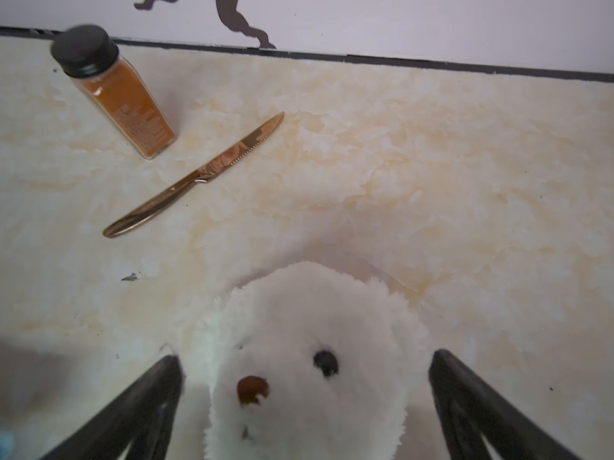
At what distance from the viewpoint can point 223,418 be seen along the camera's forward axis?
11.2 cm

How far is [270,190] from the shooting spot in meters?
0.265

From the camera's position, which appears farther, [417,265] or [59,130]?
[59,130]

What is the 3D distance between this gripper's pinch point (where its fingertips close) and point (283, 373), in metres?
0.024

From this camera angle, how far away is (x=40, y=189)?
0.267 m

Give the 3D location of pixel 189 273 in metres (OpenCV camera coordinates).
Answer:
(-0.106, 0.036, 0.235)

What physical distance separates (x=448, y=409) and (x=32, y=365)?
11.63 inches

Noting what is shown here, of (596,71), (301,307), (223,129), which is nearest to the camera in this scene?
(301,307)

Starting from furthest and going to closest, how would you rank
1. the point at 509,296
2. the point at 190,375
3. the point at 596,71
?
the point at 596,71 > the point at 509,296 > the point at 190,375

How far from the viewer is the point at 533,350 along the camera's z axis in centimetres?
21.2

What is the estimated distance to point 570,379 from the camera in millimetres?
205

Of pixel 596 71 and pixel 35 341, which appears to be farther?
pixel 596 71

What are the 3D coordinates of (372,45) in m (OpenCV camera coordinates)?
(0.090, -0.241, 0.350)

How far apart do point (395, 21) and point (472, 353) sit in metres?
0.366

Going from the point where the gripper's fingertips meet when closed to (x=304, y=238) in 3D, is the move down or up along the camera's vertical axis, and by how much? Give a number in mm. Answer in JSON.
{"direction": "up", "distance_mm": 39}

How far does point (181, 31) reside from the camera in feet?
1.198

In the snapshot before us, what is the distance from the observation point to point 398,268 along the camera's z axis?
0.236 meters

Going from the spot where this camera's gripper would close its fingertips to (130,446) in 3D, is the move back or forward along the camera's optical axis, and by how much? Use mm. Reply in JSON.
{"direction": "back", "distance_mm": 17}

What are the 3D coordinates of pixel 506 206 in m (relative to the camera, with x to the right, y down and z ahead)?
(0.198, -0.022, 0.258)

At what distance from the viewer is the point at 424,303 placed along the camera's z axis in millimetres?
225

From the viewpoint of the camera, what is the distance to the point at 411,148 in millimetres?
284

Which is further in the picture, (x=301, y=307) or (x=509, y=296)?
(x=509, y=296)

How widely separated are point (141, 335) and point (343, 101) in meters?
0.307

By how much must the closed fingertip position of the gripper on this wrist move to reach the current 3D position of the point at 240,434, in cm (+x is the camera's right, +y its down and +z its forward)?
(-2.5, 3.2, 1.2)

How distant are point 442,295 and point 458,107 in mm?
217

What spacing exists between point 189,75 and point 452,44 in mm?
352

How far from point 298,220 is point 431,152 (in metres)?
0.164
